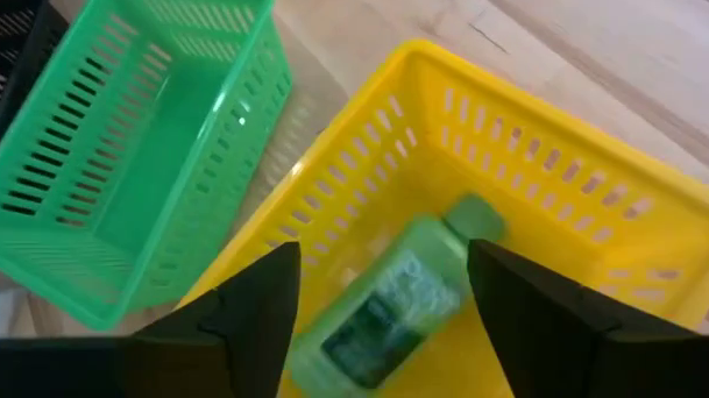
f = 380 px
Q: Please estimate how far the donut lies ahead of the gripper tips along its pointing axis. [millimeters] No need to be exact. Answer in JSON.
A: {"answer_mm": null}
